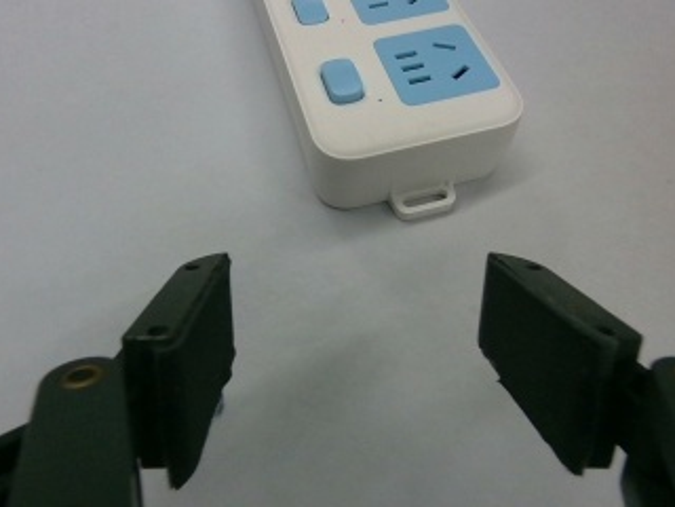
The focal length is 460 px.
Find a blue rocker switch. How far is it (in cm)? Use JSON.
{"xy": [340, 79], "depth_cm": 15.0}
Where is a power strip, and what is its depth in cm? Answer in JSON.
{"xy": [406, 102], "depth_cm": 14.7}
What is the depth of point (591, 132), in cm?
17.8
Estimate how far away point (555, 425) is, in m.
0.076
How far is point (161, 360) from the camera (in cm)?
6.7
